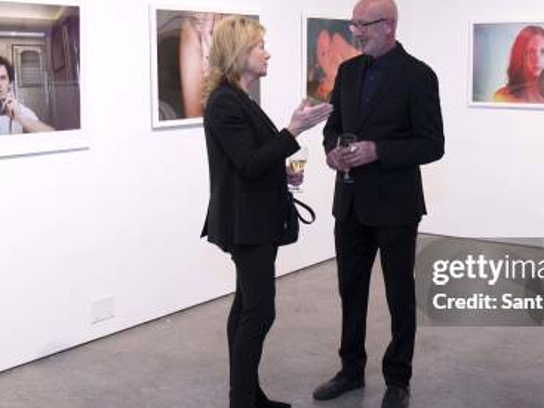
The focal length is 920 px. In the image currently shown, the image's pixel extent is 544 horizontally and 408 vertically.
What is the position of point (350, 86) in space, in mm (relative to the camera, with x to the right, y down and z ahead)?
(414, -618, 4829)

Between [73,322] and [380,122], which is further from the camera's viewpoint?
[73,322]

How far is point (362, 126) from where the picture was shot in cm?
472

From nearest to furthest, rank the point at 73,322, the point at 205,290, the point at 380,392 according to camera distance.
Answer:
the point at 380,392 → the point at 73,322 → the point at 205,290

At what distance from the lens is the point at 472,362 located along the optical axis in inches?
222

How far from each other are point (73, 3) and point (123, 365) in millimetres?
2246

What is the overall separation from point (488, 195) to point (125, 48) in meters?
4.46

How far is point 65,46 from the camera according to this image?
227 inches

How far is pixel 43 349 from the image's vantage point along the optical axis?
230 inches

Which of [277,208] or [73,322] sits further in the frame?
[73,322]

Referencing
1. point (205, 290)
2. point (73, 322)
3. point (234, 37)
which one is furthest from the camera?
point (205, 290)

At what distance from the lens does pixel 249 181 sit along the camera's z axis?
409 cm

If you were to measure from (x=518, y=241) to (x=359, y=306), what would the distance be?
4470 millimetres

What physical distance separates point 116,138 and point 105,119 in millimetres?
164

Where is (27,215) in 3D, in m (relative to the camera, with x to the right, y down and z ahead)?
(-1.47, 0.07, 5.66)

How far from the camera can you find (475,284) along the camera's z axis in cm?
783

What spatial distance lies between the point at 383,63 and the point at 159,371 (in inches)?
89.8

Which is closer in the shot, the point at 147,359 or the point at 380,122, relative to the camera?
the point at 380,122

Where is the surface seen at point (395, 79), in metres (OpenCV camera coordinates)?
(0.62, -0.63, 4.64)

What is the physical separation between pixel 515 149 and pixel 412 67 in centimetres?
466

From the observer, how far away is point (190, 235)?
6.95 meters

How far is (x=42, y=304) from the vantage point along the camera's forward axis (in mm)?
5816

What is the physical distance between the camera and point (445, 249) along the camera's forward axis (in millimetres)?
9161
